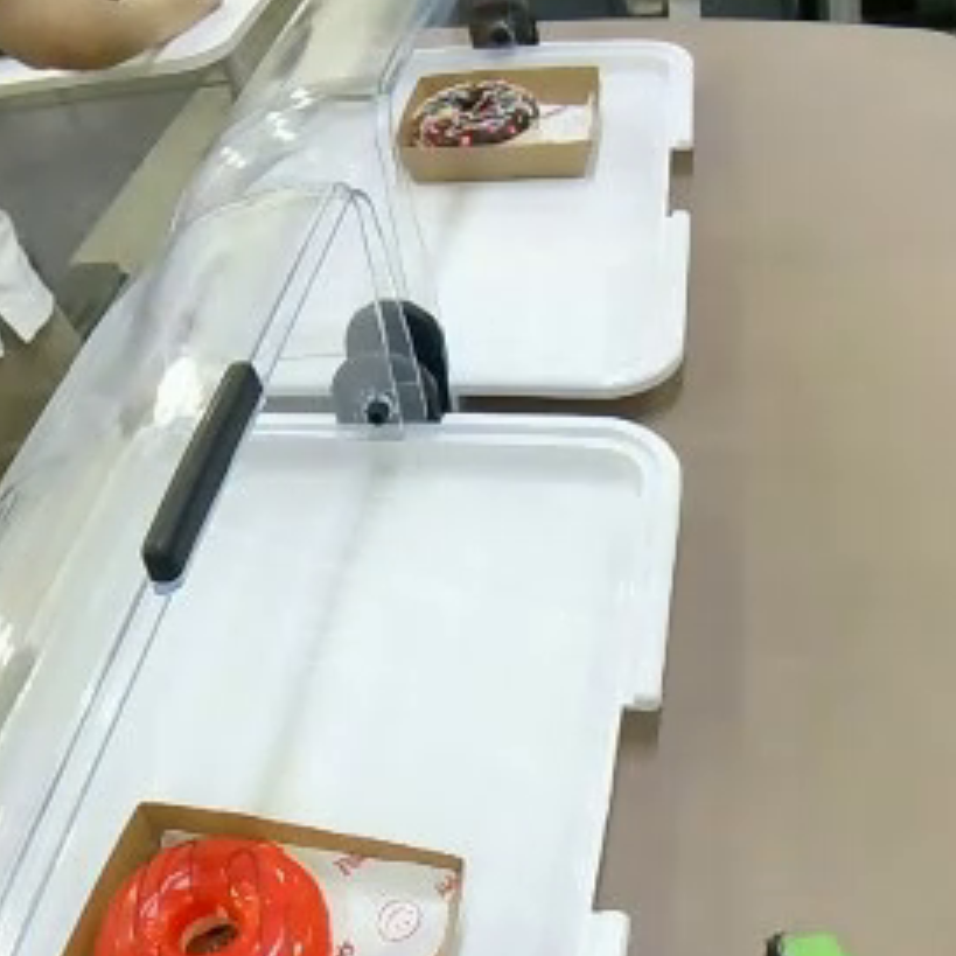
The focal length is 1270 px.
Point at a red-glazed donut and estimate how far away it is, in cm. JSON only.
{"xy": [215, 950], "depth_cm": 47.2}
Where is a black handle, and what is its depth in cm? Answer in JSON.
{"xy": [208, 460], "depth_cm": 40.2}
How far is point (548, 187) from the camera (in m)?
0.83
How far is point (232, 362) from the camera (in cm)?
44.7
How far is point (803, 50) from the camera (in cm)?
92.5
